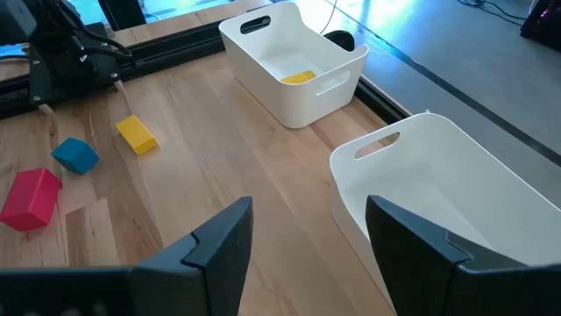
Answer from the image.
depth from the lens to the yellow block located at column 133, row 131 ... 38.0 cm
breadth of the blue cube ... 4.3 cm
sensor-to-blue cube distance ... 33.8 cm
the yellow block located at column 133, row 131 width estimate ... 2.8 cm
